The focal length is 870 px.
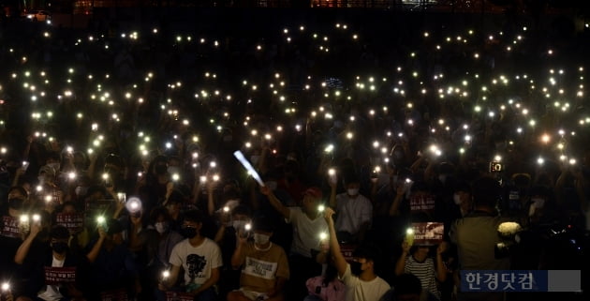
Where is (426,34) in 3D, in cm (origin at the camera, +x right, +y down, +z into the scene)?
(430, -379, 2838)

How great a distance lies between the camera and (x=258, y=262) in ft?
27.9

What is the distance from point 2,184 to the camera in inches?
464

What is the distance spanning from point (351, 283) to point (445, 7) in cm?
2550

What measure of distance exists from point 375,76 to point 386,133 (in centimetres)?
848

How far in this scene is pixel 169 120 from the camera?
16.9 m

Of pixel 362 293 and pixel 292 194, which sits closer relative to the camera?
pixel 362 293

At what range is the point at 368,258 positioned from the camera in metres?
7.27

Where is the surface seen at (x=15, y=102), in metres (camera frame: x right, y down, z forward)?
(-5.61, -0.96, 17.42)

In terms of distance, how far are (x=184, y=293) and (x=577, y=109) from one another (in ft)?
35.9

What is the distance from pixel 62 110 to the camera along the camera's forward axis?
17516 mm

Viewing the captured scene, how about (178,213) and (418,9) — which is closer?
(178,213)

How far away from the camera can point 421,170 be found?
1202 cm

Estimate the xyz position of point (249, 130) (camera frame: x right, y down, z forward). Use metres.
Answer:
(-0.83, -0.36, 15.88)

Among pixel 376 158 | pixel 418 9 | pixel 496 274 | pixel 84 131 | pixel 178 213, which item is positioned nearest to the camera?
pixel 496 274

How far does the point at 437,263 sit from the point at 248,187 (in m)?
4.47

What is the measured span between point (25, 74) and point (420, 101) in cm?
921

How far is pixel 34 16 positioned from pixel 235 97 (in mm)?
10274

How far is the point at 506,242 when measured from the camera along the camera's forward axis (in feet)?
21.3

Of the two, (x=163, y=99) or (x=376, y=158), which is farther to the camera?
(x=163, y=99)

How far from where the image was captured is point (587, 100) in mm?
18844

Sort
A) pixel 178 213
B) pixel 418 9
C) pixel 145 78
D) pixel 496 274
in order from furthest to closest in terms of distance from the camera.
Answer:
pixel 418 9, pixel 145 78, pixel 178 213, pixel 496 274

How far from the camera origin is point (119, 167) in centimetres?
1209
